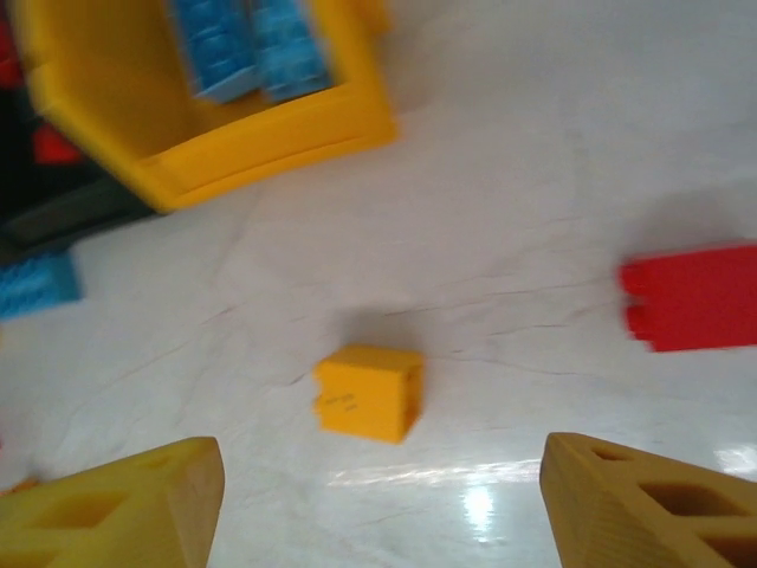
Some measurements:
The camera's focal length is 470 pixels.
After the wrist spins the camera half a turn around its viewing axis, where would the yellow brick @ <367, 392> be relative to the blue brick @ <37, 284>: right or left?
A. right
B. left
B.
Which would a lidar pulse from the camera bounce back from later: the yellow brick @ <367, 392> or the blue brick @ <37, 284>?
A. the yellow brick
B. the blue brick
B.
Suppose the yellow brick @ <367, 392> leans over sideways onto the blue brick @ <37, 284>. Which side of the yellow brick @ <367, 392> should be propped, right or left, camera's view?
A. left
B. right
A.
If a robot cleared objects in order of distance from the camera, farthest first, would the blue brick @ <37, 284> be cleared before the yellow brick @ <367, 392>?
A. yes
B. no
A.
